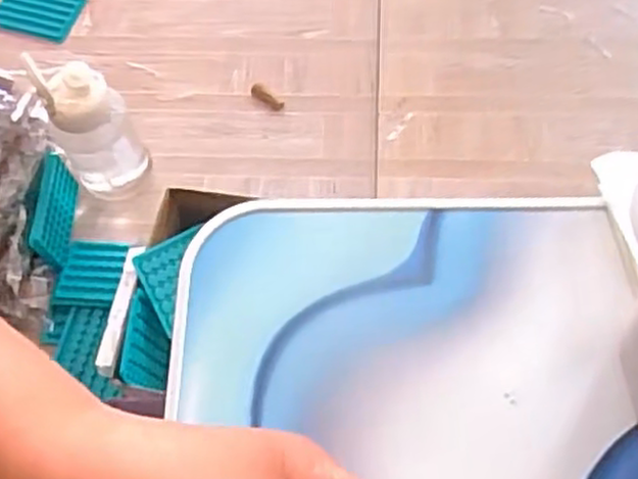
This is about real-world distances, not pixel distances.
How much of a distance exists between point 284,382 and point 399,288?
69mm

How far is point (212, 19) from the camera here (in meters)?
1.064

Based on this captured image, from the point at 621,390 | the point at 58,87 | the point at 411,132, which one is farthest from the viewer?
the point at 411,132

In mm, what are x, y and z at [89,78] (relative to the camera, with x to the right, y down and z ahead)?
(-253, -177, 806)

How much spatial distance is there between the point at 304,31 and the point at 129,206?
0.355 metres

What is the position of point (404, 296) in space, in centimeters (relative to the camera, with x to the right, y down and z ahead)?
(3.9, 2.6, 34.1)

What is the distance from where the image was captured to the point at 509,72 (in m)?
1.018

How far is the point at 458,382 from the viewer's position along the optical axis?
0.326 m

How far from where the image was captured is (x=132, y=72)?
1.042 meters

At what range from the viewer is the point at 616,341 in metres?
0.326

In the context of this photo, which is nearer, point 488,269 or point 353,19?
point 488,269

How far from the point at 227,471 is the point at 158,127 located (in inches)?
32.87

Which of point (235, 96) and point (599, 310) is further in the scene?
point (235, 96)

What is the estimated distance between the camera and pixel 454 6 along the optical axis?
1073 mm

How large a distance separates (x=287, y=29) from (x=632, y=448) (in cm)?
85.3

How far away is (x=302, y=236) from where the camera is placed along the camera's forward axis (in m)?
0.362

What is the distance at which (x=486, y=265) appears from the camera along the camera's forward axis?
345 mm

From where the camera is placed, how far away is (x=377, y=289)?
34.5 centimetres

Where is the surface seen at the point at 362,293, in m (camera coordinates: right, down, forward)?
(0.020, 0.025, 0.344)

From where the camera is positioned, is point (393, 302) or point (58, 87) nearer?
point (393, 302)

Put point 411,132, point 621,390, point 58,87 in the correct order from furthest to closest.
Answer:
point 411,132 > point 58,87 > point 621,390

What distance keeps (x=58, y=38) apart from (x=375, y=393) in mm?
941

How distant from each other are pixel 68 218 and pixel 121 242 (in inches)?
2.77
